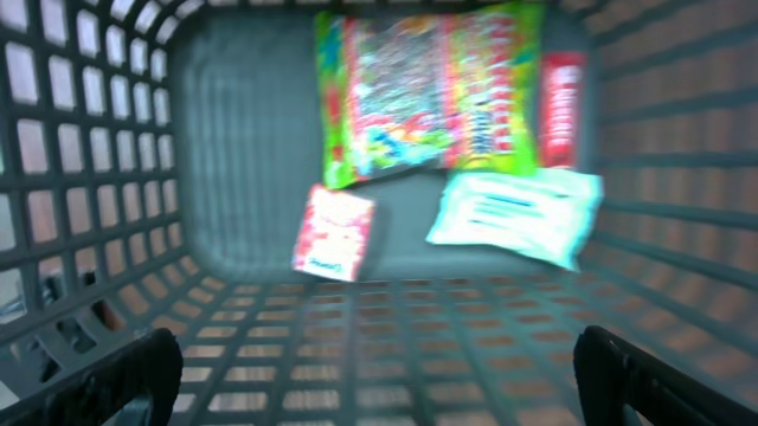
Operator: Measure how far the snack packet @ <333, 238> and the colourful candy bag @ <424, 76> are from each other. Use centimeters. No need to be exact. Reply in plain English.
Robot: Roughly 15 centimeters.
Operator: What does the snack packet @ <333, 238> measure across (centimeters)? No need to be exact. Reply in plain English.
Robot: It measures about 5 centimeters.
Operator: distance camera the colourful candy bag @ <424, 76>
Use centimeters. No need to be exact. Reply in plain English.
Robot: The camera is 30 centimeters from the colourful candy bag @ <424, 76>.
